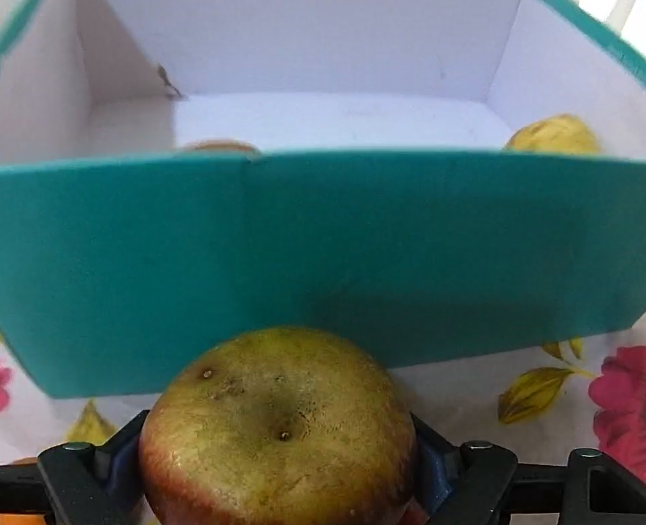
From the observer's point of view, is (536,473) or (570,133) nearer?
(536,473)

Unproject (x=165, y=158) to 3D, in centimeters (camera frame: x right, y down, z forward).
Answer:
(-3.1, -2.1, 9.6)

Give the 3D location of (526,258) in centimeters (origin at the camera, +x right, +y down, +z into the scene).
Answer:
(6.5, -0.2, 15.2)

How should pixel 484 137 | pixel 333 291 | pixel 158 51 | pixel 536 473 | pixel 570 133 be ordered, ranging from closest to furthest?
pixel 536 473, pixel 333 291, pixel 570 133, pixel 158 51, pixel 484 137

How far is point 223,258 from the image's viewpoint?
0.122 m

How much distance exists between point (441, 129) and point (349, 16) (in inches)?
3.67

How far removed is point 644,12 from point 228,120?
55.3cm

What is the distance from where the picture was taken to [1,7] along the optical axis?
12.54 inches

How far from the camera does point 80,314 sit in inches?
5.06

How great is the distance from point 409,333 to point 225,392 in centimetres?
8.2

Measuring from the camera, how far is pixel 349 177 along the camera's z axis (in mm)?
110

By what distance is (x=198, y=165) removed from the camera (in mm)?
99

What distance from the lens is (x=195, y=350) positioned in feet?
0.506

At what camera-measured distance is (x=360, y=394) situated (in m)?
0.113

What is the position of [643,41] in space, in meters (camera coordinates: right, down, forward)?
(0.425, -0.294, 0.516)

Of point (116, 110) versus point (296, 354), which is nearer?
point (296, 354)

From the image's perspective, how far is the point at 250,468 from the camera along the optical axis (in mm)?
97

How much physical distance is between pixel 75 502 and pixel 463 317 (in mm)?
140

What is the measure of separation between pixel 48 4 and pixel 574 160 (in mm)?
219

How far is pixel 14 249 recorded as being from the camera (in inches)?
4.13

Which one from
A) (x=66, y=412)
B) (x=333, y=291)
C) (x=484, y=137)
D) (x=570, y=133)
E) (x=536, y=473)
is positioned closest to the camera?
(x=536, y=473)

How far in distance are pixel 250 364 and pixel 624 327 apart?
206mm

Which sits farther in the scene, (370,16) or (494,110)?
(494,110)
